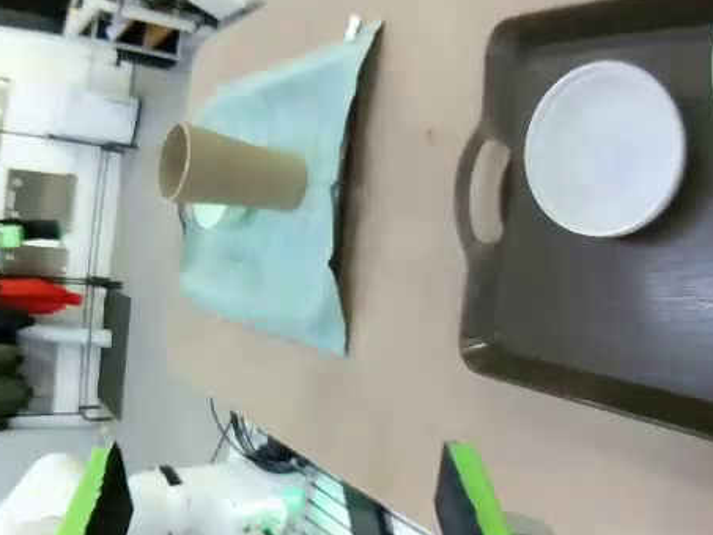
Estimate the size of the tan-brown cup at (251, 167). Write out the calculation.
Actual size: about 16.8 cm
Edge pixels: (161, 161), (307, 172)
Size in pixels = sqrt((307 - 161)^2 + (172 - 161)^2) = 146 px
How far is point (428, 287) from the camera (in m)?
0.501
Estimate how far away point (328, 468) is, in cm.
61.0
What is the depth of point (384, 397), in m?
0.544
